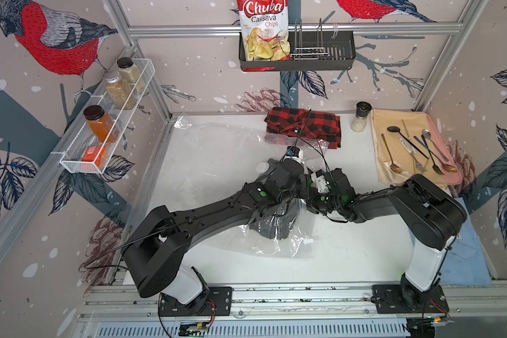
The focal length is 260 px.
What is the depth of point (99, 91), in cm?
80.4
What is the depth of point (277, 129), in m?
1.143
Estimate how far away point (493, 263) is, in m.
0.851
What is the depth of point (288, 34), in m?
0.895
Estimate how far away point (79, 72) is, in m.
0.762
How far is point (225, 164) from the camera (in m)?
1.066
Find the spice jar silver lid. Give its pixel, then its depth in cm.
(121, 92), 76.9 cm
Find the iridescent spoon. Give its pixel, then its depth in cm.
(447, 167), 101.9 cm
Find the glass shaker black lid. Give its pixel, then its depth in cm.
(360, 122), 113.7 cm
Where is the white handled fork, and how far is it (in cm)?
(405, 145), 109.4 cm
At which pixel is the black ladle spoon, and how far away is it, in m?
(393, 129), 1.160 m
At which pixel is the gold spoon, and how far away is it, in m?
(395, 168), 1.018 m
